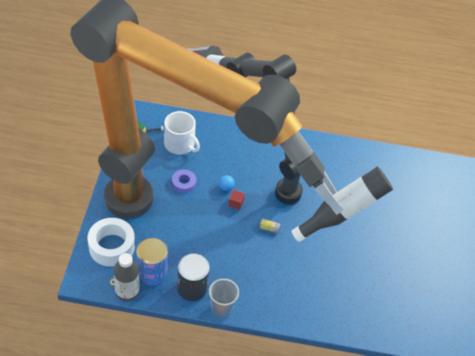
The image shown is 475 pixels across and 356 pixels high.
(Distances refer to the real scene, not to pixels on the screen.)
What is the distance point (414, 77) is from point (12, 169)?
1.926 metres

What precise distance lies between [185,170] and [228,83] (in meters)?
0.586

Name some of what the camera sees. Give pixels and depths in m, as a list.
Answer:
- bottle (347, 202): 1.614 m
- block (236, 199): 2.056 m

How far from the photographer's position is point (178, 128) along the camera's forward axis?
221.6 centimetres

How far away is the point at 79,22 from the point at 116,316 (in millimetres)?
1511

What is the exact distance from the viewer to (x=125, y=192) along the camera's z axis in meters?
1.983

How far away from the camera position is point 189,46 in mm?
3745

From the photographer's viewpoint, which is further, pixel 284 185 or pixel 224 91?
pixel 284 185

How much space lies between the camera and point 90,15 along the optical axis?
1.576m

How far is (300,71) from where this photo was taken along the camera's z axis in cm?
370.2

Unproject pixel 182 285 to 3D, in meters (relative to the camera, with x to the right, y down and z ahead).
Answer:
(-0.133, 0.257, 1.850)

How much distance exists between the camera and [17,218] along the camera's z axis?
305.3 centimetres

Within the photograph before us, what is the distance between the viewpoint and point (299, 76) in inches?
144.96

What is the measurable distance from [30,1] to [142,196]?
218.7 centimetres

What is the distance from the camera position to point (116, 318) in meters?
2.822

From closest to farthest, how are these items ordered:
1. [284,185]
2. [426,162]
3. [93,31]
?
1. [93,31]
2. [284,185]
3. [426,162]

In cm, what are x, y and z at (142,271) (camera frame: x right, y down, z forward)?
(-23.2, 22.8, 187.3)

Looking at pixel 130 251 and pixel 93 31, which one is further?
pixel 130 251
